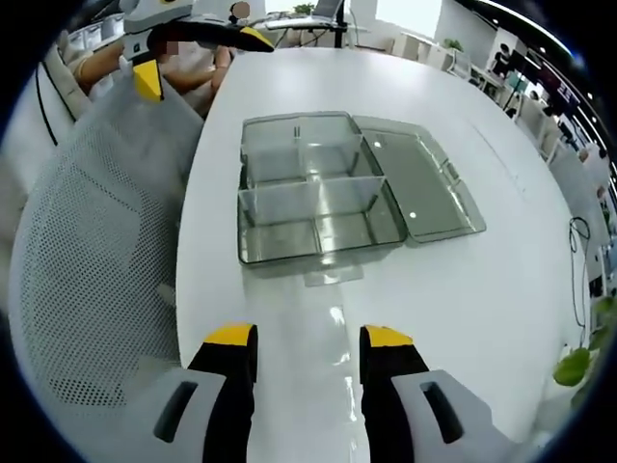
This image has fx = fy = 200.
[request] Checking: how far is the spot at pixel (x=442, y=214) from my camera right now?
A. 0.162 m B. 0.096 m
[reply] A. 0.162 m
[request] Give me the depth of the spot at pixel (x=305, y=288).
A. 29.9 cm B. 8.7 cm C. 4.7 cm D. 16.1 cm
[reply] D. 16.1 cm
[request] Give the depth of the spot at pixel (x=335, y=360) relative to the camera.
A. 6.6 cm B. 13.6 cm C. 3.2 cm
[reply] B. 13.6 cm
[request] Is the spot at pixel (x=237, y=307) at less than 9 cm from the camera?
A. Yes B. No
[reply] B. No
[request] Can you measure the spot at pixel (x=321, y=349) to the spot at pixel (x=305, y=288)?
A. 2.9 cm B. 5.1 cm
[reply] B. 5.1 cm
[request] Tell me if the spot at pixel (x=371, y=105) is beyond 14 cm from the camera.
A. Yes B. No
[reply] A. Yes
